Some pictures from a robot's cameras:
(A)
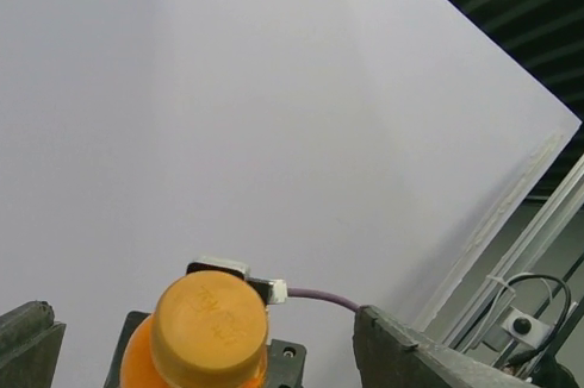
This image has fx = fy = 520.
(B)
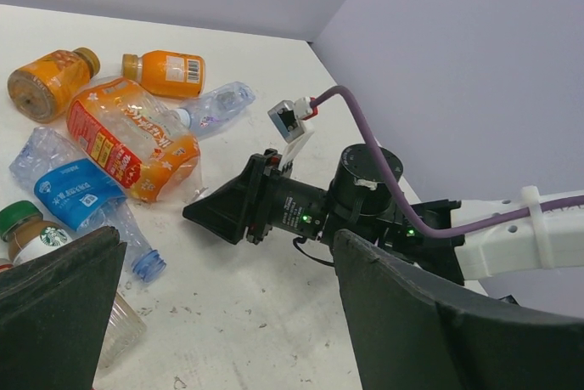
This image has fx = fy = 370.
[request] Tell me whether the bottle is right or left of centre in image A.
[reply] Left.
